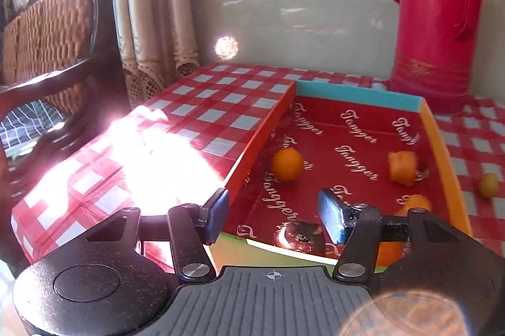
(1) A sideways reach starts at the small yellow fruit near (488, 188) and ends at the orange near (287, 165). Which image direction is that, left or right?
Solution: left
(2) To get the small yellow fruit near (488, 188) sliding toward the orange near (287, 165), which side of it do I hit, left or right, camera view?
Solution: right
